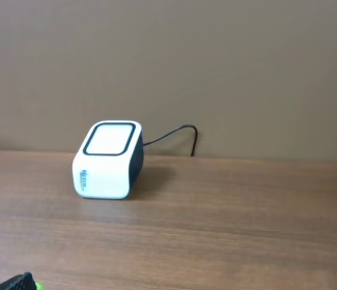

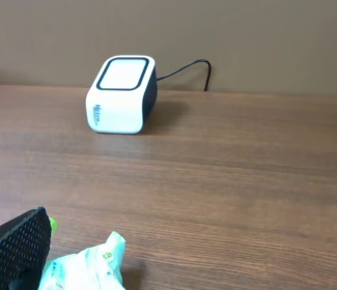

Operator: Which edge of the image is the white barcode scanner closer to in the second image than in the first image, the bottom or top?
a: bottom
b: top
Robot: b
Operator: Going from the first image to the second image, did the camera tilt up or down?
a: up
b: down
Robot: b
